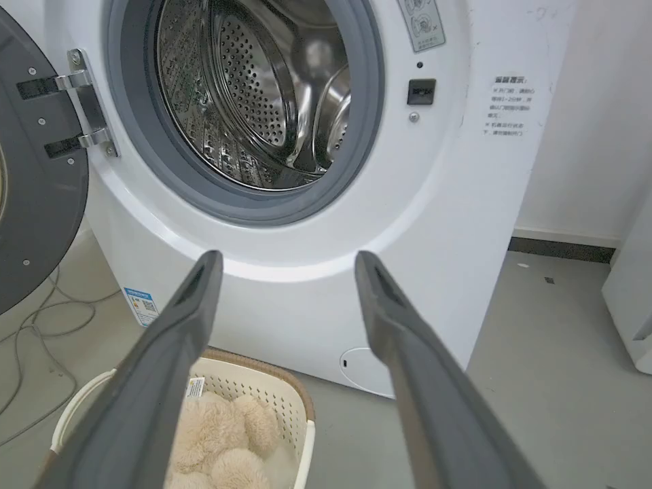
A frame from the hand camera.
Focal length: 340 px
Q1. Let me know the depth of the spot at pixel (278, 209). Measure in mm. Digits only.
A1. 424

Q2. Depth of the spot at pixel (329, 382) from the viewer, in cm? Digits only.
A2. 60.6

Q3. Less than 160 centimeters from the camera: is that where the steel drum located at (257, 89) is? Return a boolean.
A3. true

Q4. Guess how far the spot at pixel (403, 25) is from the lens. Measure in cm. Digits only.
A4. 28.4

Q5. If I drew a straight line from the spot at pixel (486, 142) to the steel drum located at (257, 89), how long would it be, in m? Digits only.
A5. 0.563

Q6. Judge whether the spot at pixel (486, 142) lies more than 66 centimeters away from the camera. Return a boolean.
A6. false

